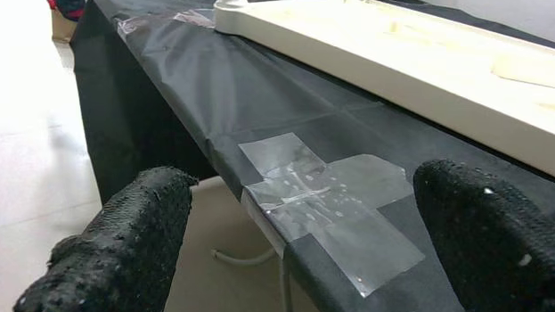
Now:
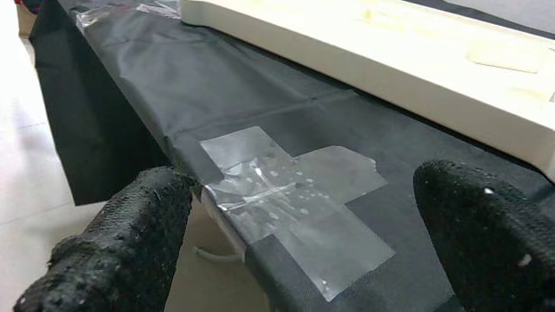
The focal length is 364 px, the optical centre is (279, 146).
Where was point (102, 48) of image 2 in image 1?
[144, 55]
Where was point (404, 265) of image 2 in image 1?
[435, 268]
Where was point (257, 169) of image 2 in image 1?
[294, 173]
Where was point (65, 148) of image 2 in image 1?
[94, 147]
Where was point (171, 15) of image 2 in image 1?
[206, 24]
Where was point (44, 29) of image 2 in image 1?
[85, 35]
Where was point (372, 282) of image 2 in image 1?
[405, 282]
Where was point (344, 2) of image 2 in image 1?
[370, 14]
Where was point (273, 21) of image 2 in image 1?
[304, 33]
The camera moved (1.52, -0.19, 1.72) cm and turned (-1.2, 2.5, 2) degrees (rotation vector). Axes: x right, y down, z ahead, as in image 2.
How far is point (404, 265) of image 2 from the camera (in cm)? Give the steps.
Match in image 1: (435, 268)
Lens distortion: small
Corrected for the turn = (435, 268) rotated by (1.2, -2.5, -2) degrees = (419, 252)
Disparity in x = 419 - 404 = 15 px
Pixels from centre = 419 - 279 = 140 px
Depth = (focal length * move right - pixels from centre * move ahead) / disparity = (364 * 1.52 - 140 * 1.72) / 15 = (553.28 - 240.8) / 15 = 312.48 / 15 = 20.8 cm
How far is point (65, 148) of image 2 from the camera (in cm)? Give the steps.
Match in image 1: (94, 147)
Lens distortion: small
Corrected for the turn = (94, 147) rotated by (1.2, -2.5, -2) degrees = (74, 146)
Disparity in x = 74 - 65 = 9 px, too small to triangulate
Depth ~ 82.9 cm
